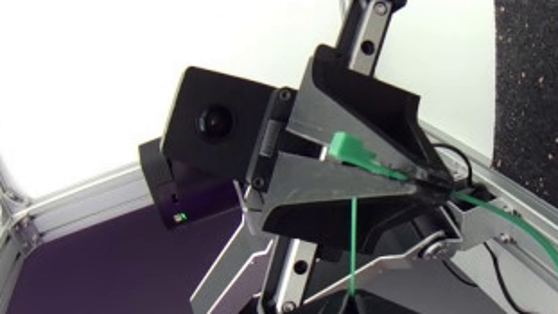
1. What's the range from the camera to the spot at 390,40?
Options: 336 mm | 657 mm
657 mm
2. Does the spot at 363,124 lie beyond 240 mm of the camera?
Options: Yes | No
No
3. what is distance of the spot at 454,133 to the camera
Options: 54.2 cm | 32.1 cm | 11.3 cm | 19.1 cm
54.2 cm
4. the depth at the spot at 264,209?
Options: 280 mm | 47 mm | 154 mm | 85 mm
154 mm
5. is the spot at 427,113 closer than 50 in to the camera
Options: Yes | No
Yes
